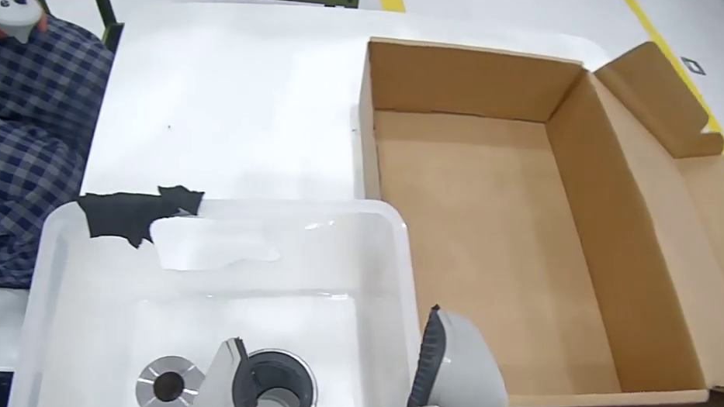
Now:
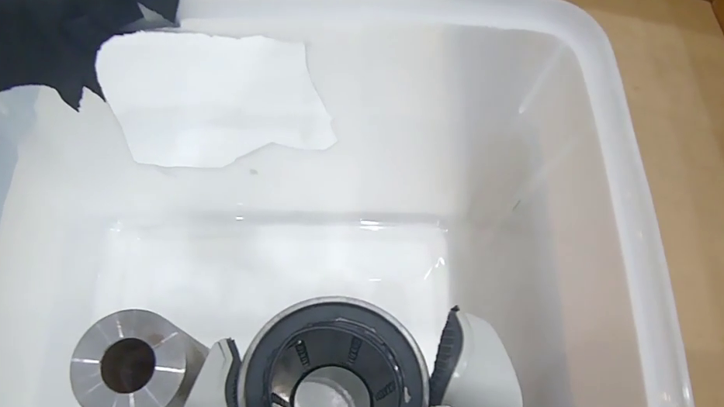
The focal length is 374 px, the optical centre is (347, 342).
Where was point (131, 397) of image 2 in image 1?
[169, 404]
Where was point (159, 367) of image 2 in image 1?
[185, 389]
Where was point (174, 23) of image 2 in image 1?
[195, 214]
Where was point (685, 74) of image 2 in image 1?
[517, 183]
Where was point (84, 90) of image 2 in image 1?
[143, 239]
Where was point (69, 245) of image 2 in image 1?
[112, 315]
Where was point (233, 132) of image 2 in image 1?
[222, 254]
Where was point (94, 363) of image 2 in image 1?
[150, 383]
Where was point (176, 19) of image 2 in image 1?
[196, 213]
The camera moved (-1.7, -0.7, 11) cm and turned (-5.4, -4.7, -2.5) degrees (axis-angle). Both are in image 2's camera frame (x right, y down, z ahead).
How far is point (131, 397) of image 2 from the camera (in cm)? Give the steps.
Match in image 1: (169, 404)
Lens distortion: small
Corrected for the turn = (169, 404) rotated by (5.4, 4.7, 2.5) degrees = (205, 360)
Shift in x = 205 - 131 = 74 px
Pixels from centre = 205 - 347 = -142 px
Depth = (focal length * move right - pixels from centre * move ahead) / shift = (374 * (-1.7) - (-142) * 11) / 74 = (-635.8 - (-1562)) / 74 = 926.2 / 74 = 12.5 cm
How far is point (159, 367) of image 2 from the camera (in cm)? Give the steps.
Match in image 1: (185, 389)
Lens distortion: small
Corrected for the turn = (185, 389) rotated by (5.4, 4.7, 2.5) degrees = (220, 346)
Shift in x = 220 - 159 = 61 px
Pixels from centre = 220 - 347 = -127 px
Depth = (focal length * move right - pixels from centre * move ahead) / shift = (374 * (-1.7) - (-127) * 11) / 61 = (-635.8 - (-1397)) / 61 = 761.2 / 61 = 12.5 cm
